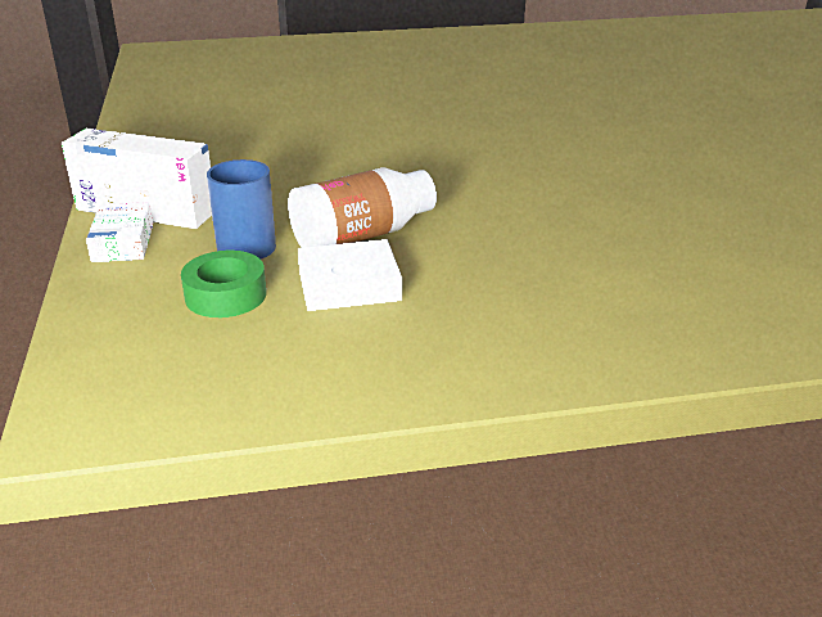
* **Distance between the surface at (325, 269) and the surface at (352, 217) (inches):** 2.1
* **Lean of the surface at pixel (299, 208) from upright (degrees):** 0
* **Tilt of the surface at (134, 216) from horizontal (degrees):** 0
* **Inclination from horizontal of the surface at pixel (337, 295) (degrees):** 90
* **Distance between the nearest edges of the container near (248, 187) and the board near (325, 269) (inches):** 1.2
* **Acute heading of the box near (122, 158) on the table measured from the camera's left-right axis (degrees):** 18
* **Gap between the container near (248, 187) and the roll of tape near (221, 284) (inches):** 0.7
